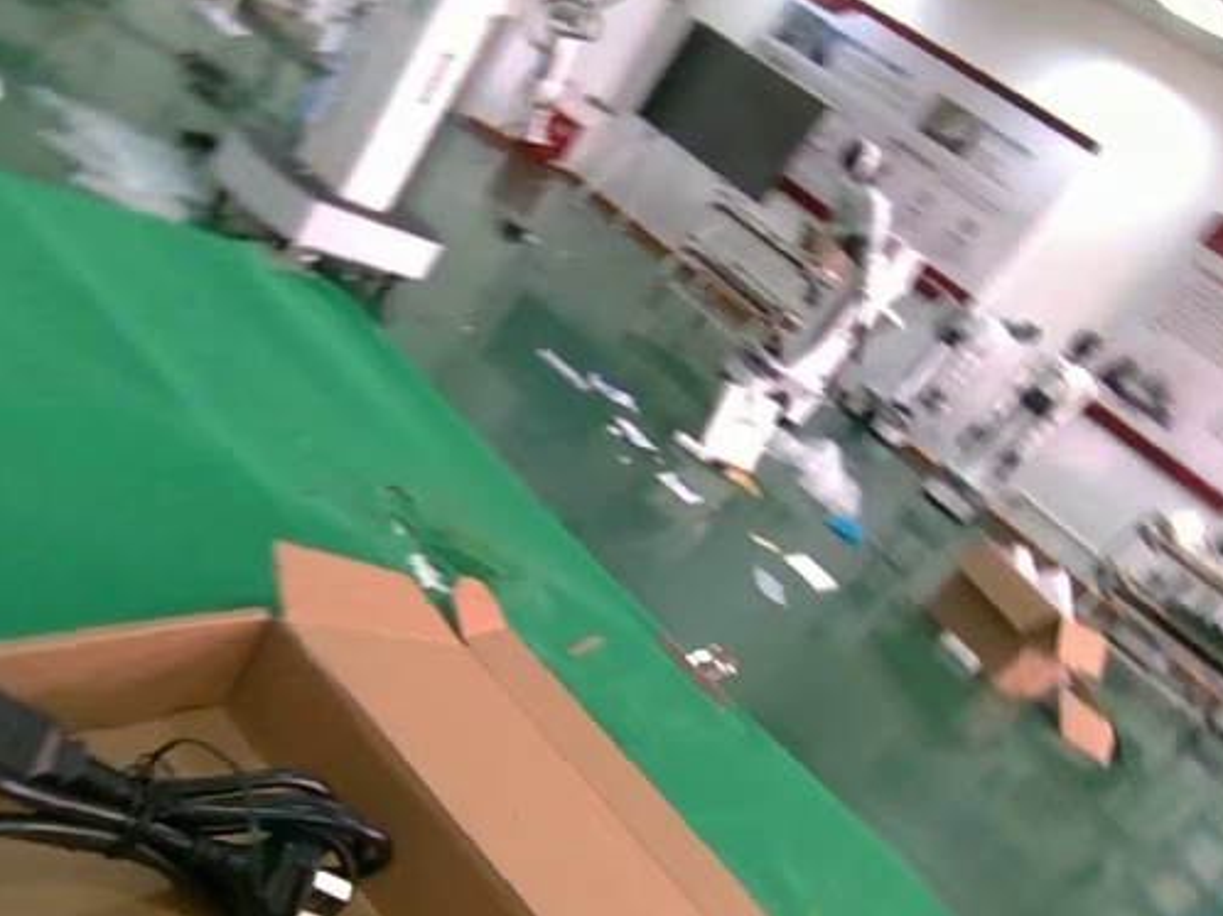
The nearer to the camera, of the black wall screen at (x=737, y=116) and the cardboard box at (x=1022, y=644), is the cardboard box.
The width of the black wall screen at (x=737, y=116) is 65 cm.
